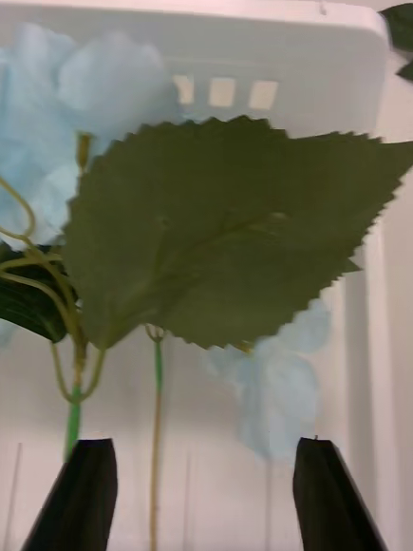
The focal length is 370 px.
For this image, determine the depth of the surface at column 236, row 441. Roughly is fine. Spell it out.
Twenty-five centimetres.
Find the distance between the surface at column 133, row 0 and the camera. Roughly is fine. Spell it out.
Eighteen centimetres.
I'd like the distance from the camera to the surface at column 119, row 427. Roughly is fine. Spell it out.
Twenty-five centimetres.
